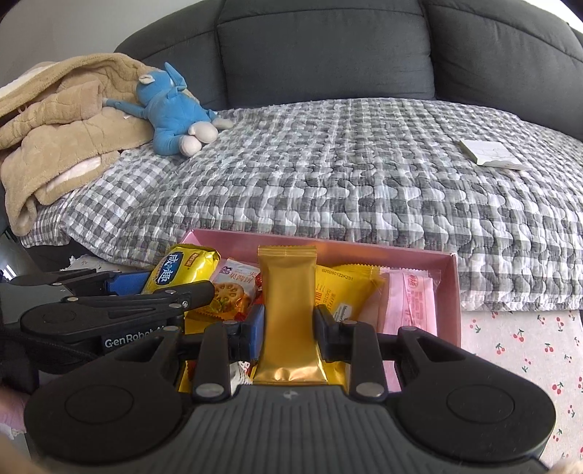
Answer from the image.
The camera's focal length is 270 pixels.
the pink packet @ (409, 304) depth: 6.1in
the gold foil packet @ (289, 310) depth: 5.4in
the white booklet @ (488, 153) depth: 10.9in
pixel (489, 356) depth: 7.2in
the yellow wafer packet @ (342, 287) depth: 7.7in
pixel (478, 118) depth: 16.6in
